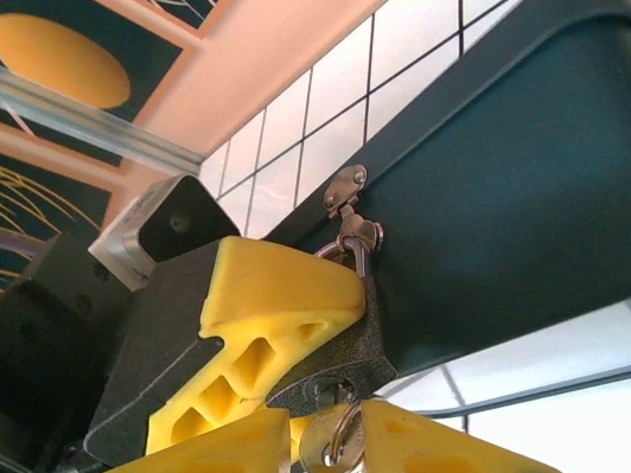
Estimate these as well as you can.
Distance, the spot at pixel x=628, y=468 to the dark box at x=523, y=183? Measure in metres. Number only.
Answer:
0.151
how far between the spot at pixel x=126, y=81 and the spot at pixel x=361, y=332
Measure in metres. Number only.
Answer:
0.663
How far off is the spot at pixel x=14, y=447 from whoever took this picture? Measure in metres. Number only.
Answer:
0.109
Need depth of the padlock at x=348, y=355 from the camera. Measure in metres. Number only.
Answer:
0.101
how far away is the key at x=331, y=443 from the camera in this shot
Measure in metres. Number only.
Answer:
0.094
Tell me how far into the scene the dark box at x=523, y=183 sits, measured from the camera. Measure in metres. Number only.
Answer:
0.110
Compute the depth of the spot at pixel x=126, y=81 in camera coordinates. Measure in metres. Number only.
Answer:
0.660
